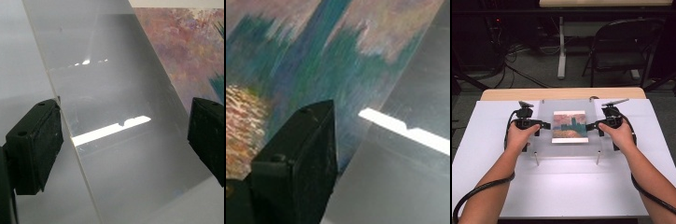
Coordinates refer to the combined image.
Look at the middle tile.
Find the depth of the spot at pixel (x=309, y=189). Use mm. Approximately 74 millimetres.
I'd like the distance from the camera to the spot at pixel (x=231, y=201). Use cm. Approximately 6.6 centimetres.
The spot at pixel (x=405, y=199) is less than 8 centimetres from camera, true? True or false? False.
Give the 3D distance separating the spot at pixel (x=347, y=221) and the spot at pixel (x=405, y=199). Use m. Approximately 0.030 metres.
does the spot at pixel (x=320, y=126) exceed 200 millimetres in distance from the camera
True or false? False.
